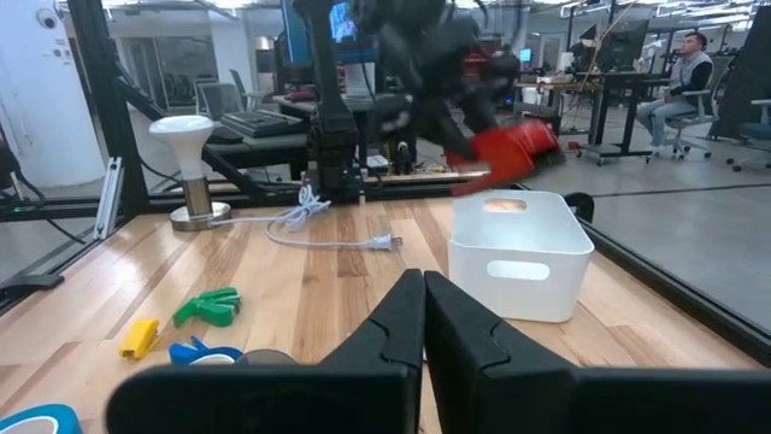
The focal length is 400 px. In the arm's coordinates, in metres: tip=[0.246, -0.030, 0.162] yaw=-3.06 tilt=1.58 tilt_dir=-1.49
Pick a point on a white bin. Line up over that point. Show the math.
White bin: pixel (521, 251)
Where the gripper would land: below the picture
Error right in the picture ≈ 0.114 m
Error up in the picture ≈ 0.244 m
Picture right, in the arm's axes = (cos(yaw), sin(yaw)) = (cos(-3.06), sin(-3.06)) = (-0.997, -0.082)
Picture up, in the arm's axes = (-sin(yaw), cos(yaw)) = (0.082, -0.997)
Move = error right · picture right + error up · picture up = 0.114 · (-0.997, -0.082) + 0.244 · (0.082, -0.997) = (-0.094, -0.253) m
New position = tip + move = (0.246, -0.030) + (-0.094, -0.253) = (0.152, -0.283) m
Length of the move = √((-0.094)² + (-0.253)²) = 0.270 m
Lined up before the move (within 0.02 m)? 0.270 ≥ 0.02, so no
